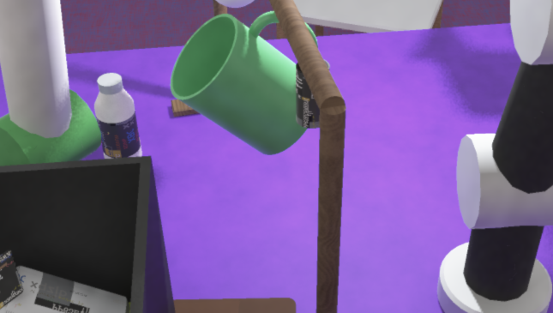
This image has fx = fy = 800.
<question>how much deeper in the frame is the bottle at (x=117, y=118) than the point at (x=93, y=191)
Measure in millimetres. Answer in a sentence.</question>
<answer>The distance from the camera to the bottle at (x=117, y=118) exceeds that to the point at (x=93, y=191) by 279 mm.</answer>
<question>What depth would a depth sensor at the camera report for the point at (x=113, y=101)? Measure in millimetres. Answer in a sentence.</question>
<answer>The image puts the point at (x=113, y=101) at a depth of 1017 mm.</answer>
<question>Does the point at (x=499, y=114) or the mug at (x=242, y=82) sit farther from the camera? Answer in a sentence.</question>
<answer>Comparing the mug at (x=242, y=82) and the point at (x=499, y=114), the more distant object is the point at (x=499, y=114).</answer>
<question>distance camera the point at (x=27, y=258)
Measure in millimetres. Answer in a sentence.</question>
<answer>From where the picture was taken, the point at (x=27, y=258) is about 791 mm away.</answer>
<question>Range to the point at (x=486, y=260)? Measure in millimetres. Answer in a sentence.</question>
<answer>The point at (x=486, y=260) lies at roughly 808 mm from the camera.</answer>
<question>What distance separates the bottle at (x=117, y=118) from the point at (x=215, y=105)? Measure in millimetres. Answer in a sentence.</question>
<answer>The vector from the bottle at (x=117, y=118) to the point at (x=215, y=105) has a length of 362 mm.</answer>
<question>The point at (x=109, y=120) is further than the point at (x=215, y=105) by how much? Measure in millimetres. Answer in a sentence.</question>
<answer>The extra depth of the point at (x=109, y=120) over the point at (x=215, y=105) is 330 mm.</answer>
